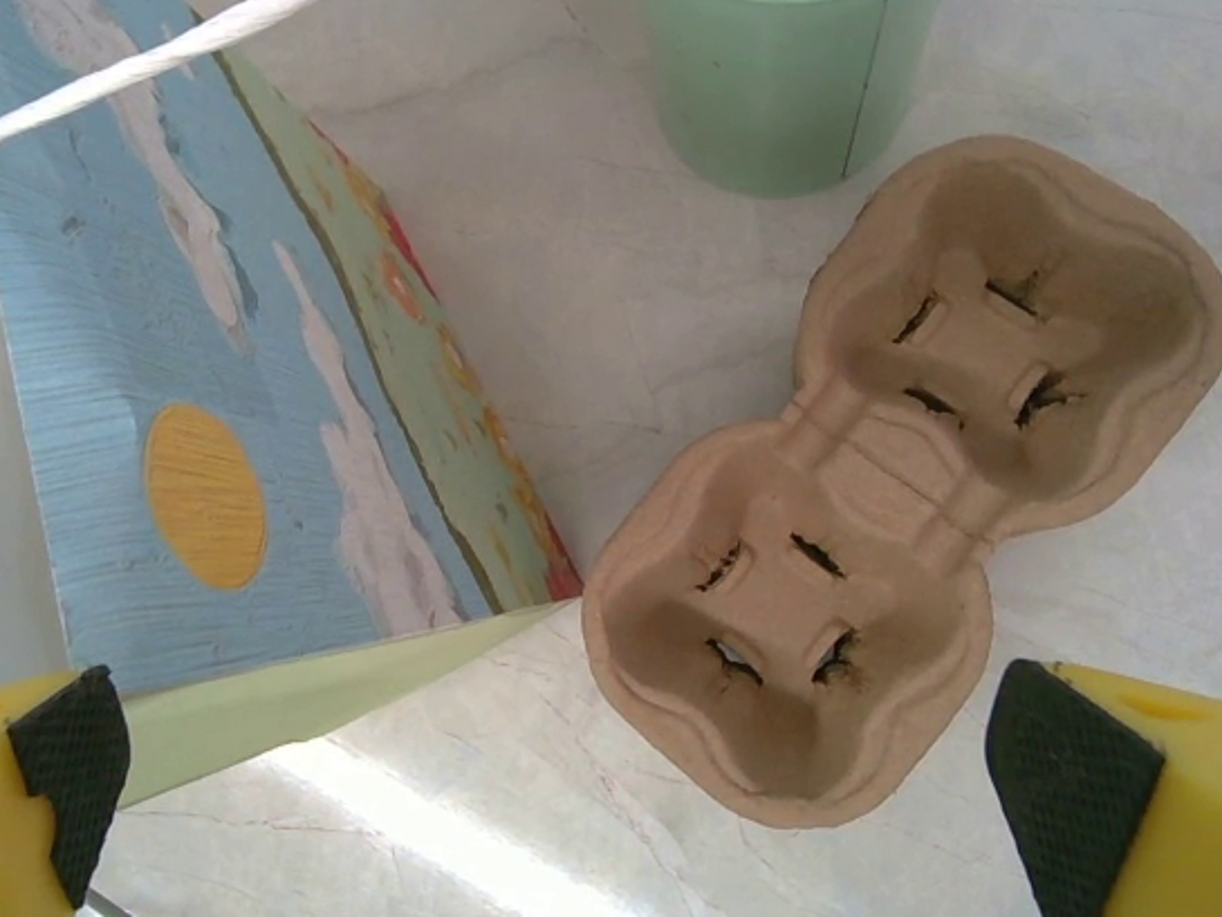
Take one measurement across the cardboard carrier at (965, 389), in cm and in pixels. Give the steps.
Actual size: about 21.2 cm
Edge pixels: (674, 762), (1123, 188)
Size in pixels = sqrt((1123 - 674)^2 + (762 - 188)^2) = 729 px
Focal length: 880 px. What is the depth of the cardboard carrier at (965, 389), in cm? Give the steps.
Distance = focal length * actual size / size in pixels = 880 * 21.2 / 729 = 25.6 cm
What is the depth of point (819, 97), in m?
0.294
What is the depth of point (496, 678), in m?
0.360
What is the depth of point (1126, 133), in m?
0.342
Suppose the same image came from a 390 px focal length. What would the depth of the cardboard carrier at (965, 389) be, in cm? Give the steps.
Distance = focal length * actual size / size in pixels = 390 * 21.2 / 729 = 11.3 cm
